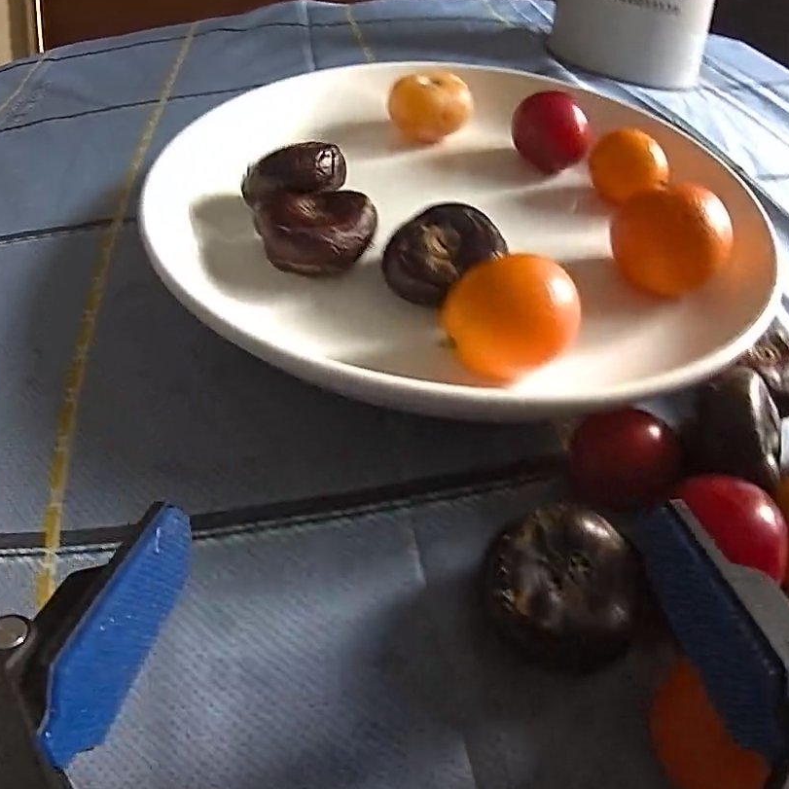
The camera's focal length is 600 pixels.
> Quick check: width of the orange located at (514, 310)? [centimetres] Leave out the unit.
3.9
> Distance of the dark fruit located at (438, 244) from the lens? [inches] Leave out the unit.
7.8
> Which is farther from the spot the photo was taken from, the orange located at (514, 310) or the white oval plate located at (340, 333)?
white oval plate
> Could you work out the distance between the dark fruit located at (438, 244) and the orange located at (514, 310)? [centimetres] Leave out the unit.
4.6
